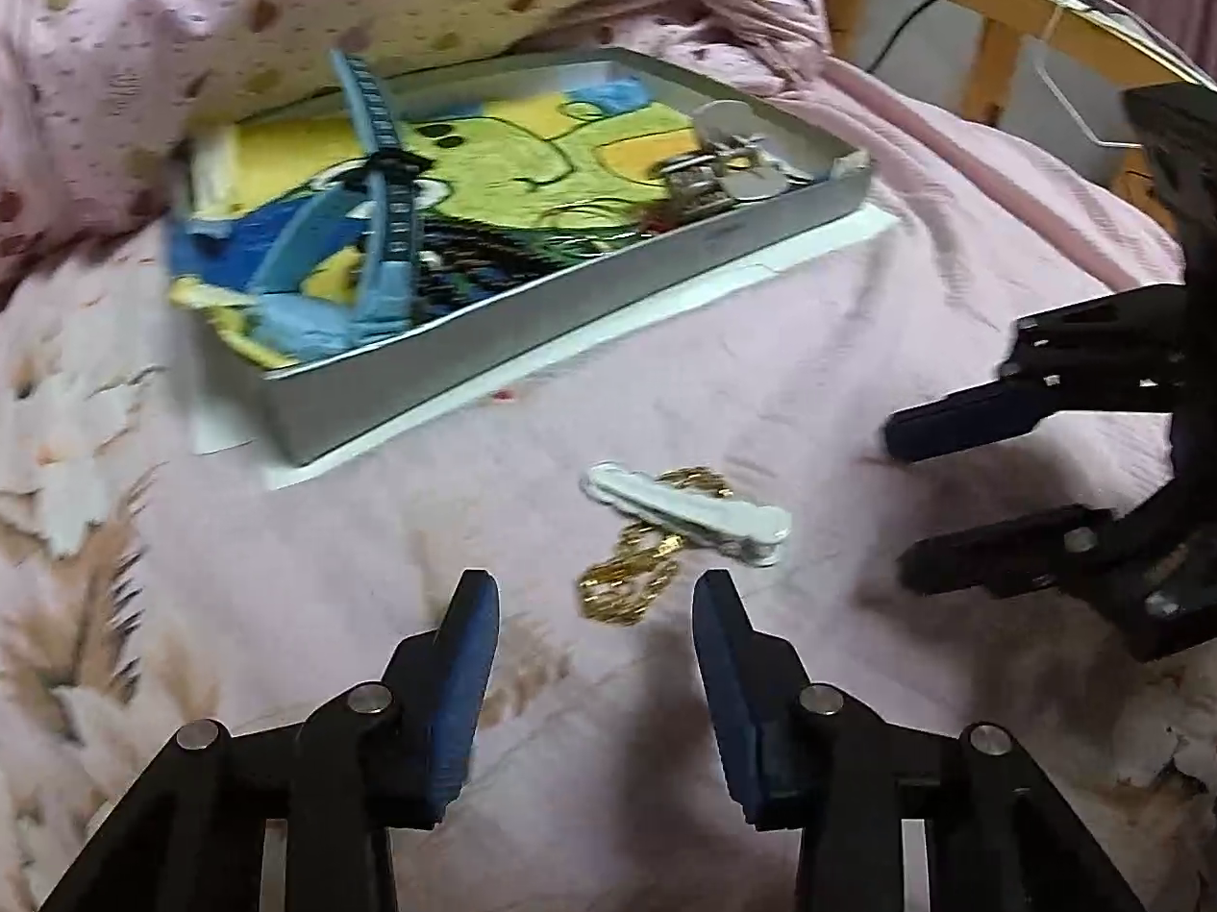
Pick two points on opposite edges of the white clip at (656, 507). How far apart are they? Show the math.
Actual span ≈ 5.7 cm
Opposite edges: (582, 487), (784, 541)
Span in pixels = √((784 - 582)² + (541 - 487)²) = 209 px
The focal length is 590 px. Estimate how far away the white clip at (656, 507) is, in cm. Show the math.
Depth = focal length × actual span / span in pixels = 590 × 5.7 / 209 = 16.1 cm
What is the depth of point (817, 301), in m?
0.24
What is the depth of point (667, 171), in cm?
25.2
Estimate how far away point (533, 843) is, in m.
0.10
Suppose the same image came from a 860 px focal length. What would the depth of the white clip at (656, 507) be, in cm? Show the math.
Depth = focal length × actual span / span in pixels = 860 × 5.7 / 209 = 23.5 cm
